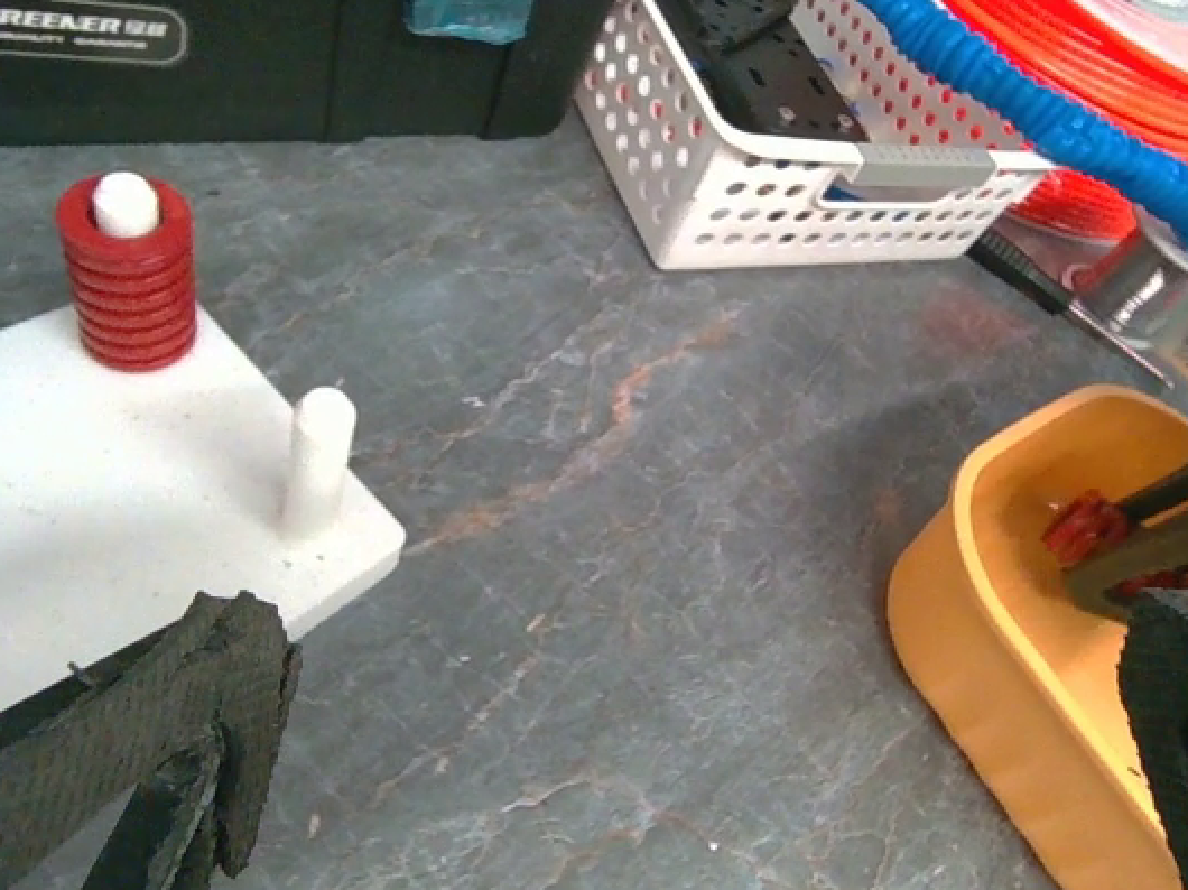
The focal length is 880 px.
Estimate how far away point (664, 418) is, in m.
0.34
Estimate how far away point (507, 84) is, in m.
0.37
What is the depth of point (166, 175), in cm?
32.1
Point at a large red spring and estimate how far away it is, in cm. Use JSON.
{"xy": [137, 308], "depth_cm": 23.3}
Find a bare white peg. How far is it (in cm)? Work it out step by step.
Location: (326, 418)
Edge pixels: (290, 460), (345, 466)
Size in pixels = √((345 - 290)² + (466 - 460)²) = 55 px
Physical size ≈ 1.3 cm
Depth = focal length × physical size / size in pixels = 880 × 1.3 / 55 = 20.8 cm
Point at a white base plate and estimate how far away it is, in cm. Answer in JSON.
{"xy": [131, 487], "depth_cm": 23.4}
